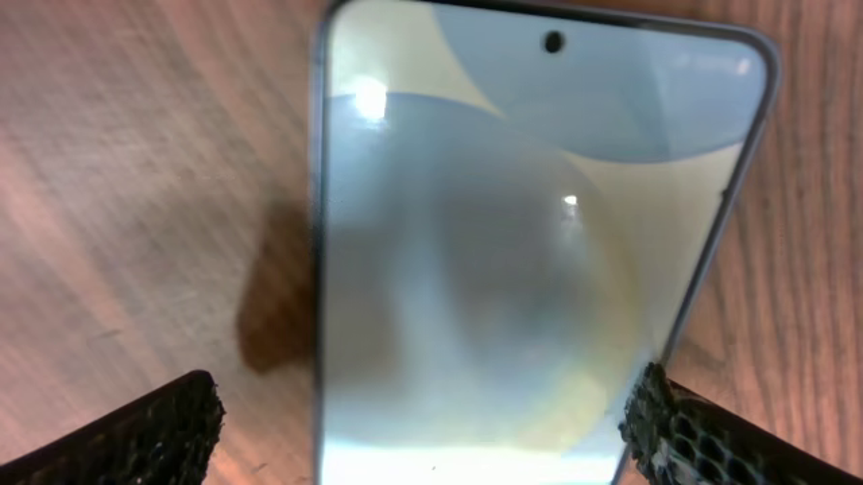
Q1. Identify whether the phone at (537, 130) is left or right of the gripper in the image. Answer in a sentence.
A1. Compared with the jaws, the phone at (537, 130) is off to the right.

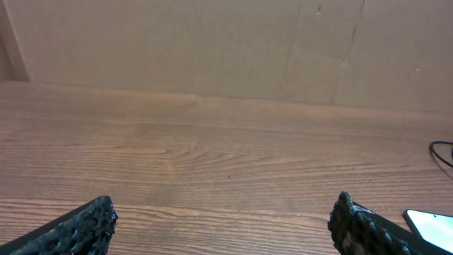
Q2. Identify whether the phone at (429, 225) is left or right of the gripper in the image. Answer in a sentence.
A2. Compared with the jaws, the phone at (429, 225) is off to the right.

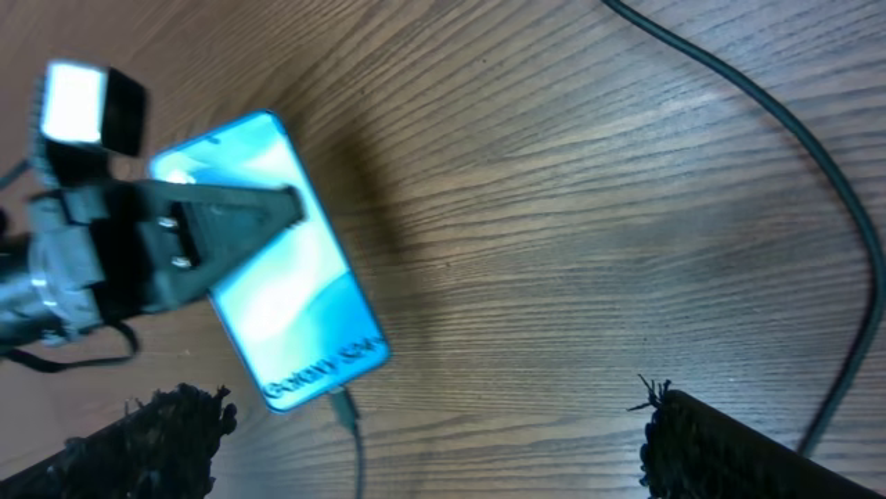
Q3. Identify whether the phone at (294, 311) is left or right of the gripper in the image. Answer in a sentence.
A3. Compared with the jaws, the phone at (294, 311) is off to the left.

